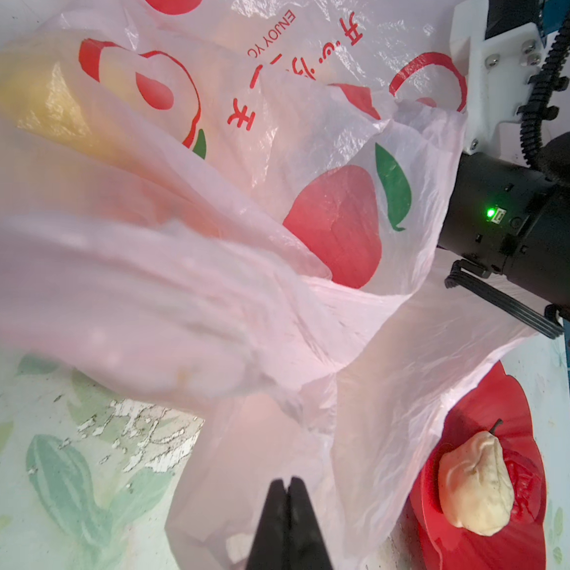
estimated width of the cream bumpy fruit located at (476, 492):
6.8 cm
